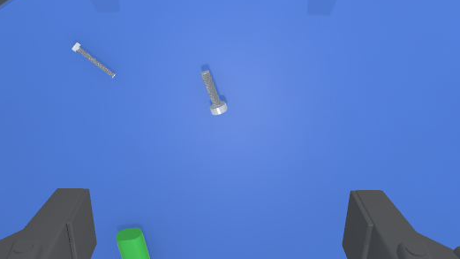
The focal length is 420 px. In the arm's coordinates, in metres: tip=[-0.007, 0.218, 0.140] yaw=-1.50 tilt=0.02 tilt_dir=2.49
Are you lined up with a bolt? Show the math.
Bolt: at (214, 95)
Spot straight below the gripper: (223, 91)
Offset right in the picture ≈ -0.005 m
Offset up in the picture ≈ -0.001 m
Picture right, in the arm's axes = (cos(yaw), sin(yaw)) = (cos(-1.50), sin(-1.50)) = (0.071, -0.997)
Picture up, in the arm's axes = (-sin(yaw), cos(yaw)) = (0.997, 0.071)
Move = offset right × picture right + offset up × picture up = -0.005 × (0.071, -0.997) + (-0.001) × (0.997, 0.071) = (-0.001, 0.005) m
New position = tip + move = (-0.007, 0.218) + (-0.001, 0.005) = (-0.008, 0.223) m
Length of the move = √((-0.001)² + 0.005²) = 0.005 m
Lined up (within 0.02 m)? 0.005 < 0.02, so yes
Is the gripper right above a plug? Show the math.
Plug: at (136, 258)
Spot straight below the gripper: (223, 91)
Offset right in the picture ≈ -0.057 m
Offset up in the picture ≈ -0.113 m
Picture right, in the arm's axes = (cos(yaw), sin(yaw)) = (cos(-1.50), sin(-1.50)) = (0.071, -0.997)
Picture up, in the arm's axes = (-sin(yaw), cos(yaw)) = (0.997, 0.071)
Move = offset right × picture right + offset up × picture up = -0.057 × (0.071, -0.997) + (-0.113) × (0.997, 0.071) = (-0.117, 0.049) m
New position = tip + move = (-0.007, 0.218) + (-0.117, 0.049) = (-0.124, 0.267) m
Length of the move = √((-0.117)² + 0.049²) = 0.127 m
Lined up (within 0.02 m)? 0.127 ≥ 0.02, so no
